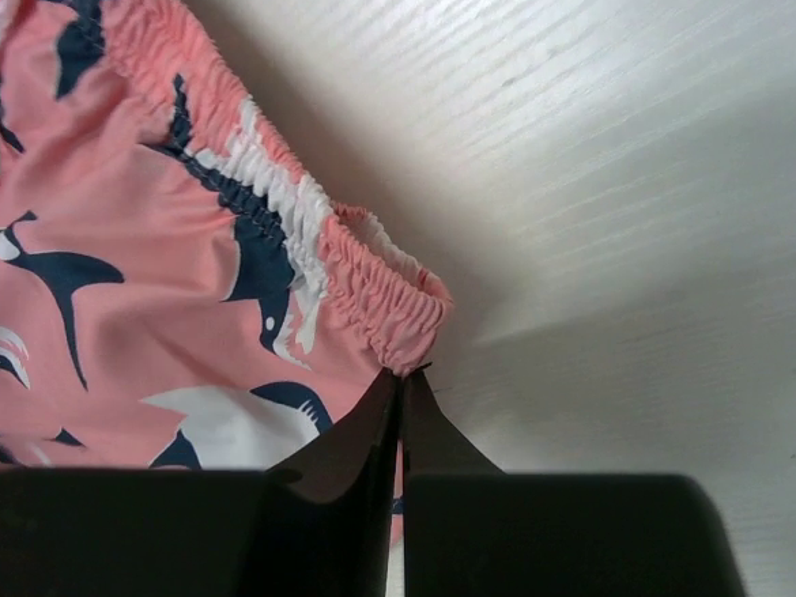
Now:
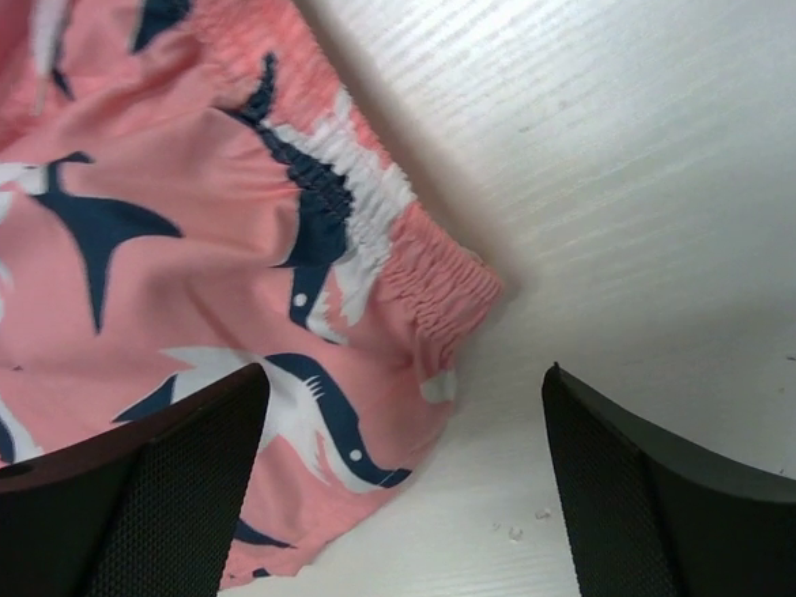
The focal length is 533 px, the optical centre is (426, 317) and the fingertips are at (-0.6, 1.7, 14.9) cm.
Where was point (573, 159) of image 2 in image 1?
[565, 116]
